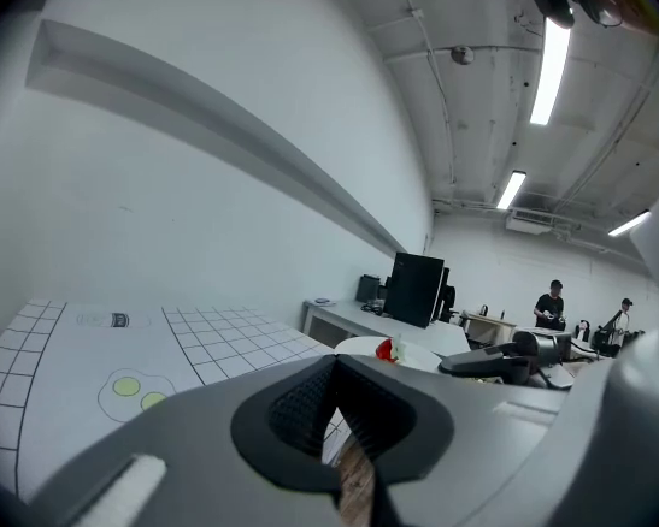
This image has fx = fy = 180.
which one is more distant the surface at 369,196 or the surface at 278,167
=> Comparing the surface at 278,167 and the surface at 369,196, the more distant object is the surface at 369,196.
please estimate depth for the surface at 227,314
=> Looking through the camera, the surface at 227,314 is about 24.2 inches away.
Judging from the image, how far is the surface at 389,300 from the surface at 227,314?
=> The distance separating the surface at 389,300 and the surface at 227,314 is roughly 41.3 inches.
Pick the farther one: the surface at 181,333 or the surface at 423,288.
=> Looking at the surface at 181,333 and the surface at 423,288, the one further back is the surface at 423,288.
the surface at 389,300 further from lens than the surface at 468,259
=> No
